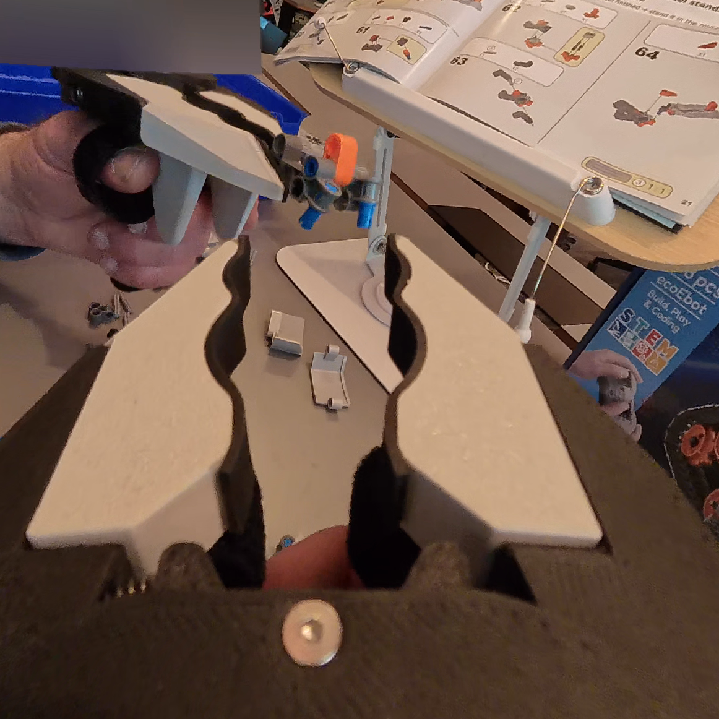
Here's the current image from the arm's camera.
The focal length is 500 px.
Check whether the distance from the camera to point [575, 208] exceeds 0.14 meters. yes
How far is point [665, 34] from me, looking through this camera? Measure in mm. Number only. 297
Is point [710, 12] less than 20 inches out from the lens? yes
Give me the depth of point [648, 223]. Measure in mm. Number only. 279
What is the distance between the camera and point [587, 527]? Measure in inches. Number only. 2.7
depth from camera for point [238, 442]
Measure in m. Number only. 0.076
